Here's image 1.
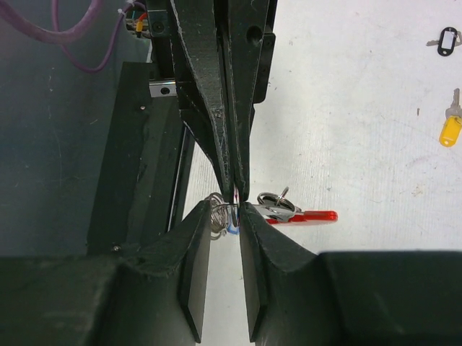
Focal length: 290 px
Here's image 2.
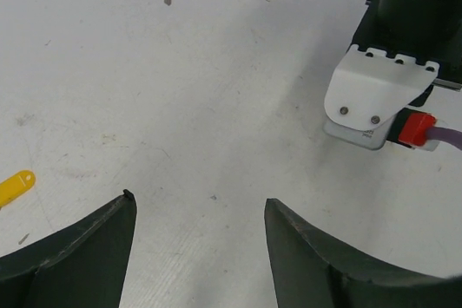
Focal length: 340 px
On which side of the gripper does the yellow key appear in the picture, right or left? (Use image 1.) Right.
